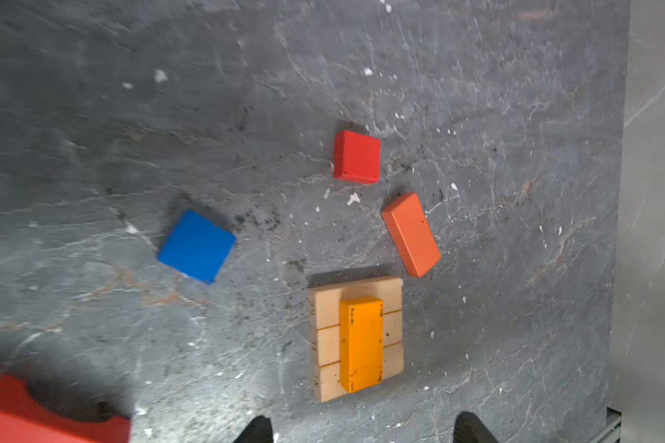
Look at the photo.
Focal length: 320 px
If a wipe transition reveals the image starting from the right edge, is the gripper revealed after or before the blue cube located at (195, 248)?
a. after
b. before
b
Looking from the camera, where would a wedge on the red cube located at (357, 149) stop it from drifting sideways into the blue cube located at (195, 248), right or left?
a. left
b. right
a
